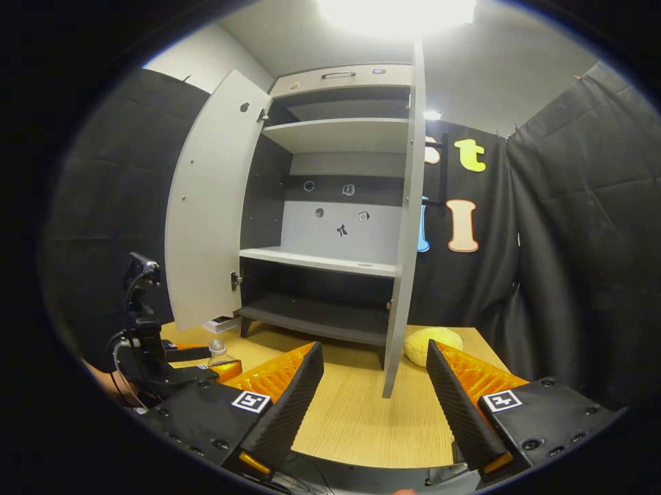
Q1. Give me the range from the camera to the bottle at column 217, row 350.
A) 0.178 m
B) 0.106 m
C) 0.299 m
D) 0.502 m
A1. C

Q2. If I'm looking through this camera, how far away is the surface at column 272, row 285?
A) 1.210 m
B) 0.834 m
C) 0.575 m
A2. B

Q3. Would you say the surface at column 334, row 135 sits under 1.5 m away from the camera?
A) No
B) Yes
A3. B

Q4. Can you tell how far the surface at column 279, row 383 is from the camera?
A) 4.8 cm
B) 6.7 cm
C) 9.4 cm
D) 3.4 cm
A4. C

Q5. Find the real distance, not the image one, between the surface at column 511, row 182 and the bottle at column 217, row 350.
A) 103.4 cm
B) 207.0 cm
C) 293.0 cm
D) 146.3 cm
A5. D

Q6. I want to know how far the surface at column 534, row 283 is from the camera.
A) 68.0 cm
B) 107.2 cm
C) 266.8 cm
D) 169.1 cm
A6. A

